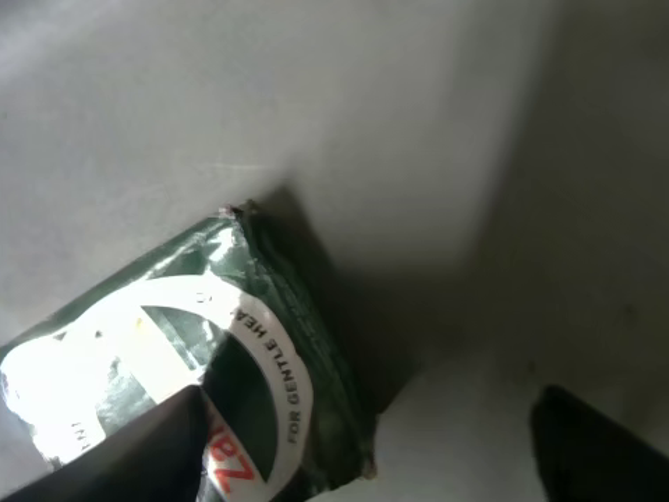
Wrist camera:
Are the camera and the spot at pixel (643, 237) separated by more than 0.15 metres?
No
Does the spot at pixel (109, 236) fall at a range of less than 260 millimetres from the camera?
Yes
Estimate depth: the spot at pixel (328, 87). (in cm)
11.0
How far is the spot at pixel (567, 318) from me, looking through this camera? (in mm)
109
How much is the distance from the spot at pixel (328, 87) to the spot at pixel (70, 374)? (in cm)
8.6
